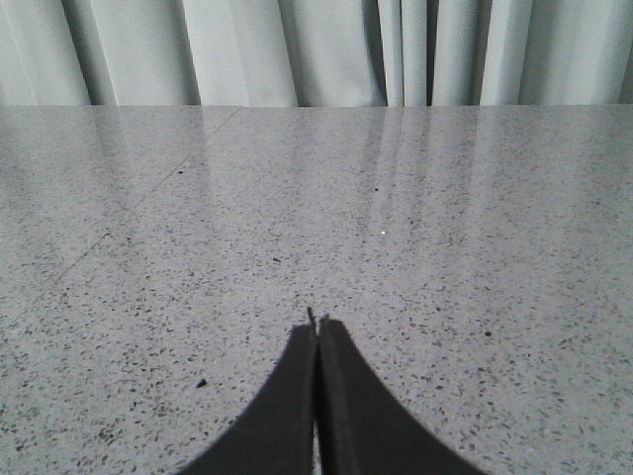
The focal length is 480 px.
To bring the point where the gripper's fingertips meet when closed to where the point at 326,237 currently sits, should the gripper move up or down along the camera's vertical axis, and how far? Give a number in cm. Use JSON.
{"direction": "up", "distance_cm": 2.5}

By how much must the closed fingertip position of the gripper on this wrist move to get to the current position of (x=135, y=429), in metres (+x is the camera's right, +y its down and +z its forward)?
(-0.072, 0.046, 0.071)

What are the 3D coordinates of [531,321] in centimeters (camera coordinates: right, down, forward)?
(10.2, 4.5, 23.5)

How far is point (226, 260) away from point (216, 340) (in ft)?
0.239

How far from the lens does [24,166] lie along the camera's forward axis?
456 mm

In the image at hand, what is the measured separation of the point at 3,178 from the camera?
16.98 inches

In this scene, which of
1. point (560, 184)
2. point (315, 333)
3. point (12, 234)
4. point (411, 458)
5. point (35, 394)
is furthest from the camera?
point (560, 184)

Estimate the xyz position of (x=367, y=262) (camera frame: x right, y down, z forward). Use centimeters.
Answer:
(2.8, 2.1, 28.6)

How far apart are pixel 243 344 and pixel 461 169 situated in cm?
25.8

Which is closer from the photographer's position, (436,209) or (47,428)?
(47,428)

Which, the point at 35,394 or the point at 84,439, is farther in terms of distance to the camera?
the point at 35,394

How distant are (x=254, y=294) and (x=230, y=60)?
0.442 meters

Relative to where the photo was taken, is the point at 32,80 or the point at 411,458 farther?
the point at 32,80

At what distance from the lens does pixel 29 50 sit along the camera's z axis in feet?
2.098

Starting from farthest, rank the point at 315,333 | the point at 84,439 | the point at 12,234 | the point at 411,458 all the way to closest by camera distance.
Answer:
the point at 12,234 → the point at 84,439 → the point at 315,333 → the point at 411,458

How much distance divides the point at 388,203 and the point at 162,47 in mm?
434

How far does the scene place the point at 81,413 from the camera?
197mm

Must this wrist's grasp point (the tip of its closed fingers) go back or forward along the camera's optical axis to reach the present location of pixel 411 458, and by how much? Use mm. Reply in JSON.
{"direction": "back", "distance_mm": 54}

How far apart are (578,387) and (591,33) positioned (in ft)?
1.558

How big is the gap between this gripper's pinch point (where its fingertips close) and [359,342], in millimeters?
112

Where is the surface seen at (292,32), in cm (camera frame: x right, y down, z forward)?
(-3.6, -25.1, 62.7)

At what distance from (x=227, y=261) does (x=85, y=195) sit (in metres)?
0.170

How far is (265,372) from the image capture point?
21.2 centimetres

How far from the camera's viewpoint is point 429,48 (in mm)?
599

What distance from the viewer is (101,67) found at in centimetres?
66.6

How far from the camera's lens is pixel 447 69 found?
1.949 ft

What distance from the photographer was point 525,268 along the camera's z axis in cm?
27.4
